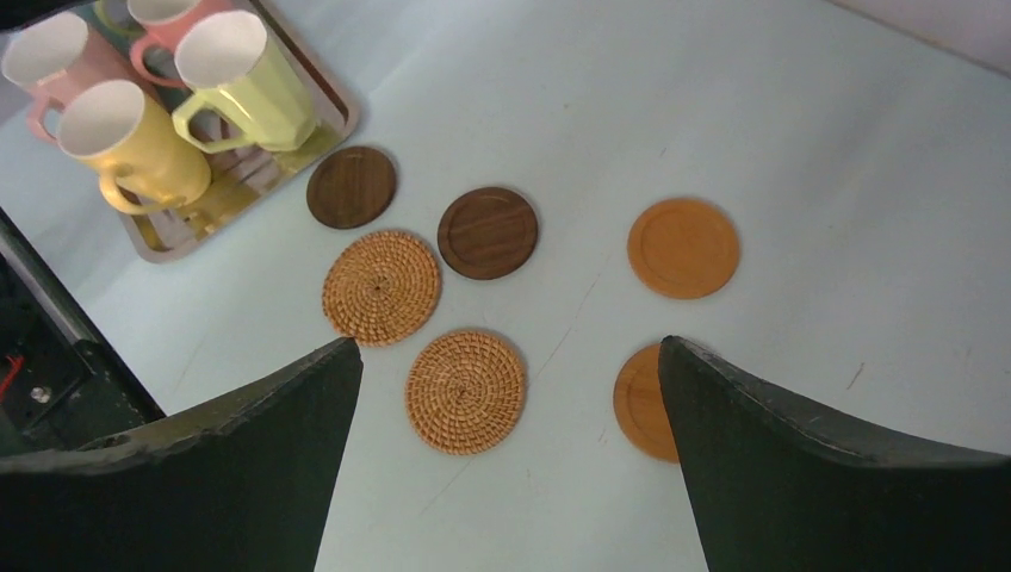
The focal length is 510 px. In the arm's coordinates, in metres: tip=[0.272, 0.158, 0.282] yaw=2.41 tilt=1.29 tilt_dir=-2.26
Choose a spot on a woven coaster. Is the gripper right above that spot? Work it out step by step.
Woven coaster: at (465, 392)
Spot straight below the gripper: (556, 446)
Error right in the picture ≈ -0.071 m
Error up in the picture ≈ 0.043 m
Picture right, in the arm's axes = (cos(yaw), sin(yaw)) = (cos(2.41), sin(2.41)) = (-0.744, 0.668)
Picture up, in the arm's axes = (-sin(yaw), cos(yaw)) = (-0.668, -0.744)
Move = error right × picture right + error up × picture up = -0.071 × (-0.744, 0.668) + 0.043 × (-0.668, -0.744) = (0.024, -0.079) m
Target = tip + move = (0.272, 0.158) + (0.024, -0.079) = (0.296, 0.079) m
Length of the move = √(0.024² + (-0.079)²) = 0.083 m
Lined up (within 0.02 m)? 0.083 ≥ 0.02, so no
